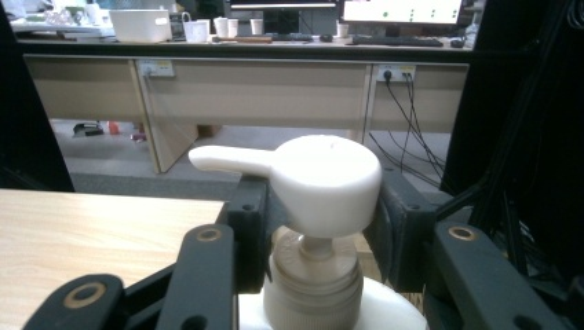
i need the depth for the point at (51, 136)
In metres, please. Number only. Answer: 1.23
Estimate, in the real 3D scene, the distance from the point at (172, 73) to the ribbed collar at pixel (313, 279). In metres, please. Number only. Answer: 1.61
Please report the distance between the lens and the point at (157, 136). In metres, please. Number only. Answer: 1.72
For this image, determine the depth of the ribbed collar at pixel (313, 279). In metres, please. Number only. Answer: 0.09
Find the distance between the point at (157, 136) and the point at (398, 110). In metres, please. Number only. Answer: 1.34
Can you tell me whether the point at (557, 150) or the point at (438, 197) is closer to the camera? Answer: point at (557, 150)
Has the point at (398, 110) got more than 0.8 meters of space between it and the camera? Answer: Yes.
